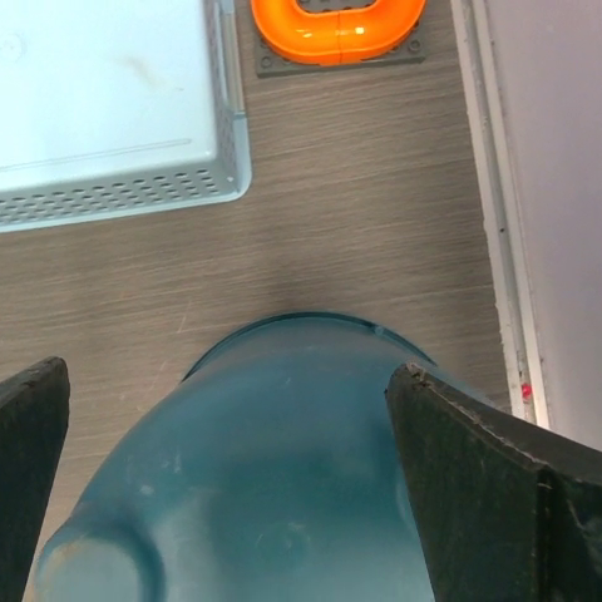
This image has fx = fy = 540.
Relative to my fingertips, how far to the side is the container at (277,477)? 0.014 meters right
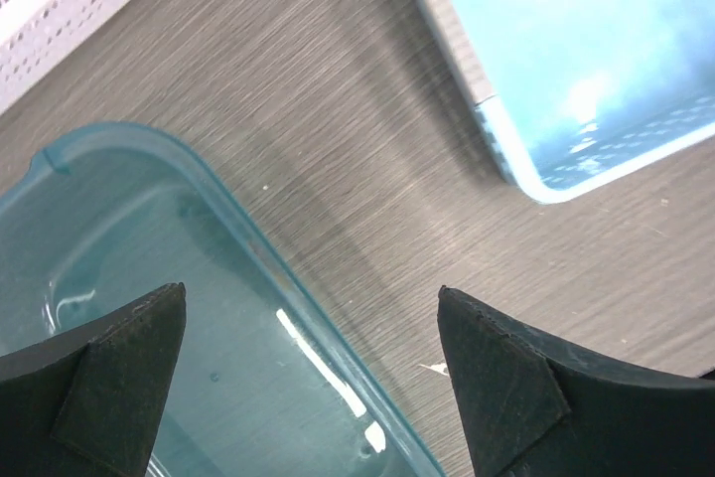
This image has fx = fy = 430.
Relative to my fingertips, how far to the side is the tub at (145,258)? 0.137 meters left
